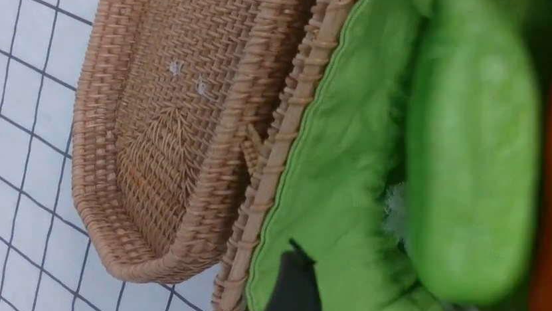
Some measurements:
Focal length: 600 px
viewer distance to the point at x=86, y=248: 0.44 metres
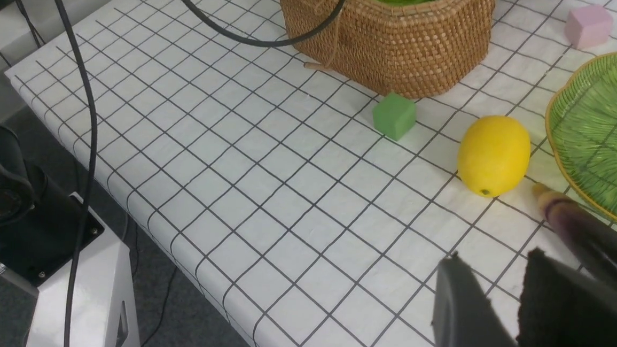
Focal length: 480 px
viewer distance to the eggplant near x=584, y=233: 0.42 metres
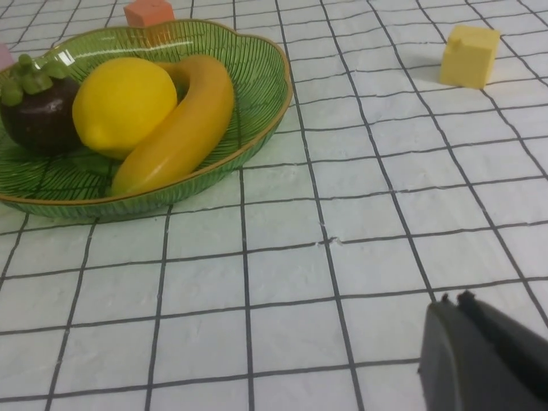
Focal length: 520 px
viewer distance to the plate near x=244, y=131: 0.40 metres
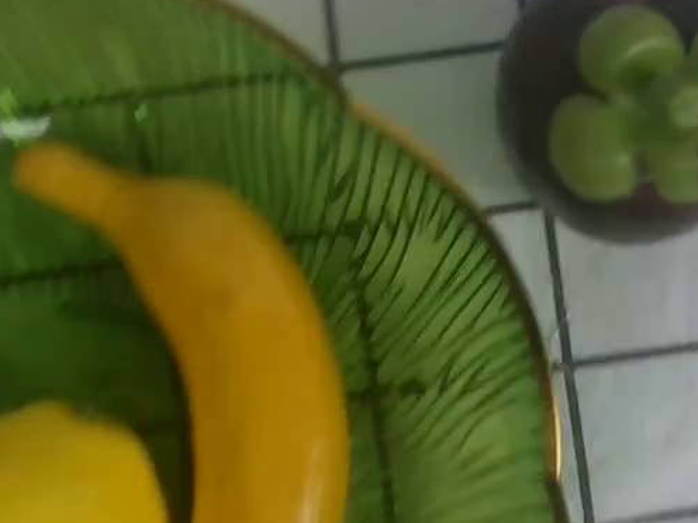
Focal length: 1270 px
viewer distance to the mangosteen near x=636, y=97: 0.25 metres
